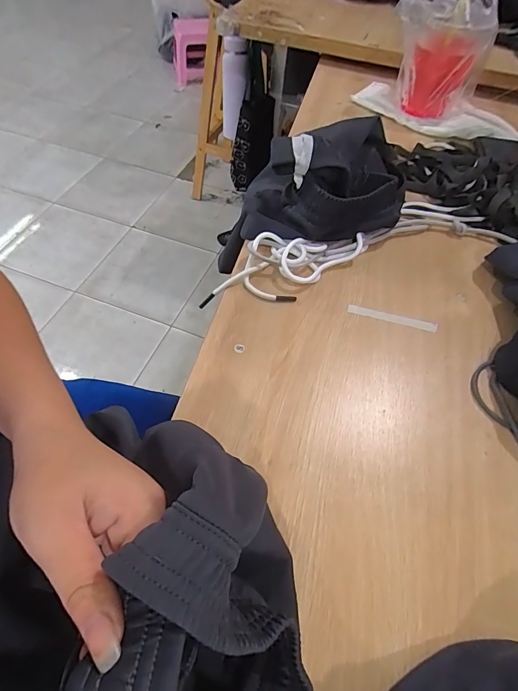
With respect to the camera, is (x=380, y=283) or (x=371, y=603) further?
(x=380, y=283)

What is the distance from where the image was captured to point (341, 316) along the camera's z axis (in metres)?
0.443

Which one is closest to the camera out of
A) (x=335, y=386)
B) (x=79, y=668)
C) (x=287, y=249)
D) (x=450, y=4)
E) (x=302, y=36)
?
(x=79, y=668)

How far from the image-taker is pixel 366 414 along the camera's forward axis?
375 millimetres

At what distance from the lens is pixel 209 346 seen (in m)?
0.408

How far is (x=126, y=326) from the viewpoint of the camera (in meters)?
1.354

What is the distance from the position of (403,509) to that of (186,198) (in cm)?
174.9

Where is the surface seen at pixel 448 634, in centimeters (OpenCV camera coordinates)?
(13.4, 20.4, 28.1)

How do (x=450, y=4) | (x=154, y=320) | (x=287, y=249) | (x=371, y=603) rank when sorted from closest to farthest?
(x=371, y=603), (x=287, y=249), (x=450, y=4), (x=154, y=320)

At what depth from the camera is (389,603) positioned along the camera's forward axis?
29.0cm

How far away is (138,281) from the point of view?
147.4 centimetres

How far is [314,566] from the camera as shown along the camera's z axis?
0.298 metres

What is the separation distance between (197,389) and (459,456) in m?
0.248

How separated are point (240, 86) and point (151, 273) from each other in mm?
712

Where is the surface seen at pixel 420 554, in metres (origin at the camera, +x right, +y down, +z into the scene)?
(0.126, 0.163, 0.309)

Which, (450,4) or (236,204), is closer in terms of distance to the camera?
(450,4)

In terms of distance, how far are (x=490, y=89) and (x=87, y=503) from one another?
0.931m

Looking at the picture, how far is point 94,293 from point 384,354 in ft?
4.105

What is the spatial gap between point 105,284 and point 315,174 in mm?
1166

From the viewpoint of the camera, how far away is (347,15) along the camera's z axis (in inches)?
34.00

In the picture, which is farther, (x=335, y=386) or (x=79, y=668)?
(x=335, y=386)

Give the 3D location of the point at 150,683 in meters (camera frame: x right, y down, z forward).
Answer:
(-0.039, 0.120, 0.135)

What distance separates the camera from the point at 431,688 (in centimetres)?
24.8
